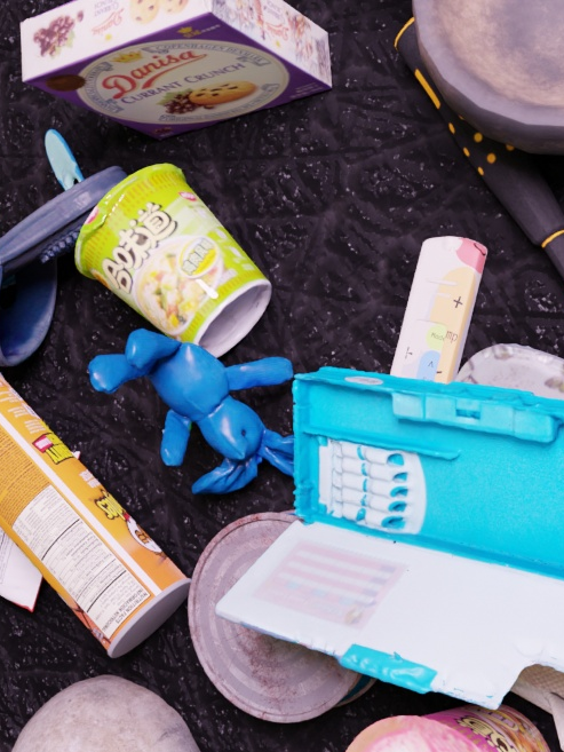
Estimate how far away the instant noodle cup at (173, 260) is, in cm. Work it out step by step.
Edges: (100, 200), (260, 318)
Actual size ≈ 13.4 cm
Apparent size = √((260 - 100)² + (318 - 200)²) = 199 px
Focal length ≈ 1050 px
Distance = focal length × actual size / apparent size = 1050 × 13.4 / 199 = 70.7 cm
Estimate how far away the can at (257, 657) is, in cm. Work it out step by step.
Edges: (222, 529), (313, 719)
Actual size ≈ 13.5 cm
Apparent size = √((313 - 222)² + (719 - 529)²) = 211 px
Distance = focal length × actual size / apparent size = 1050 × 13.5 / 211 = 67.2 cm
